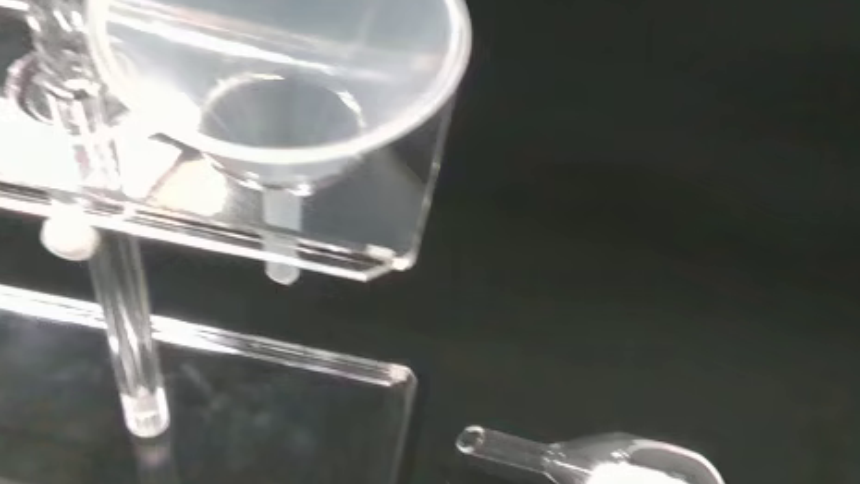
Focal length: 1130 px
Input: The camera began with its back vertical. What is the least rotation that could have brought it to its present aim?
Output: approx. 51 deg
